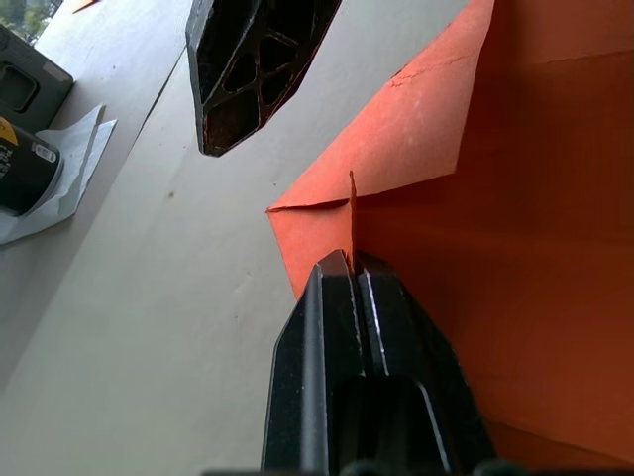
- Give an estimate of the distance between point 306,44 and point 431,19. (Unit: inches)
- 3.1 in.
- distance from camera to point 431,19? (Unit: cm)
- 14.2 cm.
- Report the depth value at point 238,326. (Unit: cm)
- 12.5 cm.
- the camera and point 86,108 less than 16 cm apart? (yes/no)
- No.
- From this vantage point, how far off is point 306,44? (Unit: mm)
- 88 mm.
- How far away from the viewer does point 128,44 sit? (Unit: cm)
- 31.3 cm.
